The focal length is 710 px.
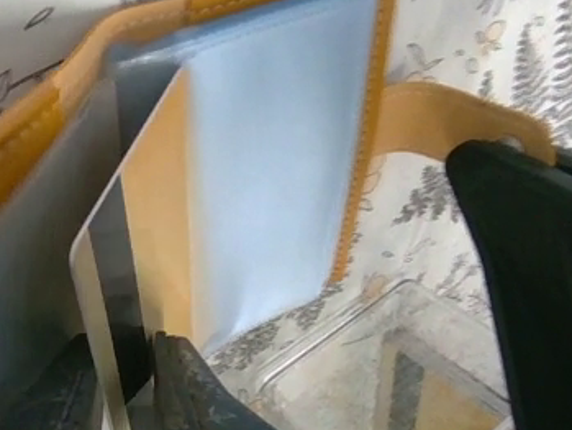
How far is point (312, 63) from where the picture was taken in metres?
0.162

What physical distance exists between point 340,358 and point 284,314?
0.170 feet

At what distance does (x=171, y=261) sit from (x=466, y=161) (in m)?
0.080

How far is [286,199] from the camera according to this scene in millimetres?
181

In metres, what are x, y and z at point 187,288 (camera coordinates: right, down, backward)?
(-0.023, 0.017, -0.163)

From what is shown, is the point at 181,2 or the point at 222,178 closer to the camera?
the point at 181,2

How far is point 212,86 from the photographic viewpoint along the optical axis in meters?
0.145

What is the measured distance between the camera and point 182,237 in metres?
0.154

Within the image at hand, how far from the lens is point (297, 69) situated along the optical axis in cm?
16.0

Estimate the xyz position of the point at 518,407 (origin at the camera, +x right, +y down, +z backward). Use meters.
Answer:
(0.056, 0.048, -0.185)

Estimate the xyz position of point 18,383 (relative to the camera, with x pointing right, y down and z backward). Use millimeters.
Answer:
(-44, 28, -111)

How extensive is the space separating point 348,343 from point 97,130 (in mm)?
168

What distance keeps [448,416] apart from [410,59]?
14.4 cm

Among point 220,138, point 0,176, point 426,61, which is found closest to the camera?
point 0,176

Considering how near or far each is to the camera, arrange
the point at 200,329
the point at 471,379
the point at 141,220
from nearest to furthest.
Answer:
the point at 141,220 < the point at 200,329 < the point at 471,379

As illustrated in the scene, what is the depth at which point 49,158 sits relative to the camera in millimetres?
112

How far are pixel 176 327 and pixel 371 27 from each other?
81 millimetres

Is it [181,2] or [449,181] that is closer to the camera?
[181,2]

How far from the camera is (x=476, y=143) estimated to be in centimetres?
18.7

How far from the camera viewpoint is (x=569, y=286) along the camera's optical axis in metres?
0.170

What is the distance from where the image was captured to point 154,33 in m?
0.136

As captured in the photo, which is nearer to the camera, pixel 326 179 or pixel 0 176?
pixel 0 176

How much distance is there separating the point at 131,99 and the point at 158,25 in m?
0.015
